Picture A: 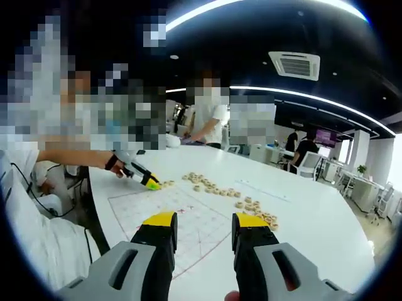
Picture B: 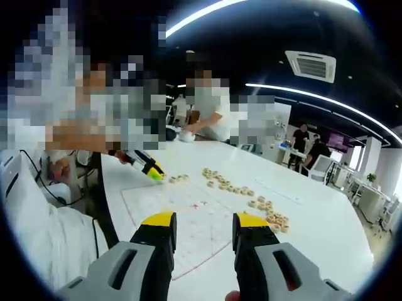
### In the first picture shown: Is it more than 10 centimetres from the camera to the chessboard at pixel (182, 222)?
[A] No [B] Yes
[B]

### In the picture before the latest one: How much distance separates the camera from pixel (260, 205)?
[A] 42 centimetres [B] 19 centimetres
[A]

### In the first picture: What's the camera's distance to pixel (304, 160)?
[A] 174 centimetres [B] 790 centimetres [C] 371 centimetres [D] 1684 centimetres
[A]

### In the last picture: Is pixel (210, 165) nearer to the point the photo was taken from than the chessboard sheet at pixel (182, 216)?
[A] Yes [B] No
[B]

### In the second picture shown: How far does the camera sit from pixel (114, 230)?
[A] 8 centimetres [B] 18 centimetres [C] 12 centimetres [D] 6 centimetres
[B]

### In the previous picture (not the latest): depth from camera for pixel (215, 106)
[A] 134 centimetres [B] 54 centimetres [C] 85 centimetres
[A]

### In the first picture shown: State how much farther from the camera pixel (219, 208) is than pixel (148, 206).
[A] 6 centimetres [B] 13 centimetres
[A]

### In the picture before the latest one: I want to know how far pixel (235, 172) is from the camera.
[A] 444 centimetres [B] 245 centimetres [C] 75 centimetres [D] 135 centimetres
[C]

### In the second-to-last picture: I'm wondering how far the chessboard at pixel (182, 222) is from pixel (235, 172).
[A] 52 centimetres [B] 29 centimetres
[A]

